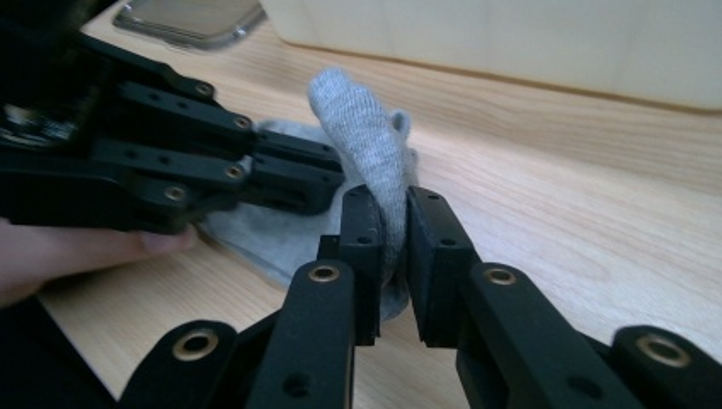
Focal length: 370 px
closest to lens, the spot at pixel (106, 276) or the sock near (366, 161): The sock near (366, 161).
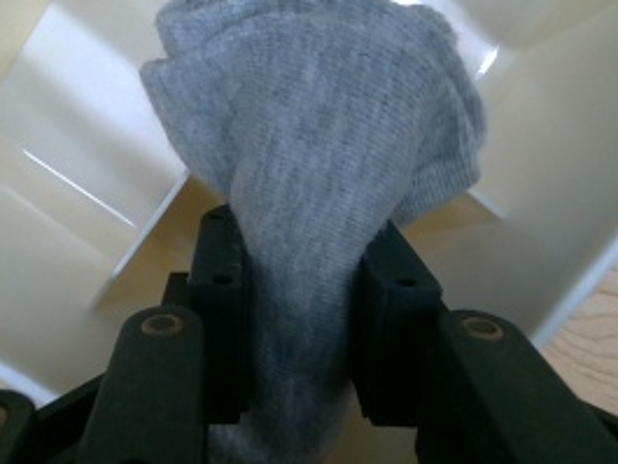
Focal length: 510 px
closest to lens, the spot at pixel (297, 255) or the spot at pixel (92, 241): The spot at pixel (297, 255).
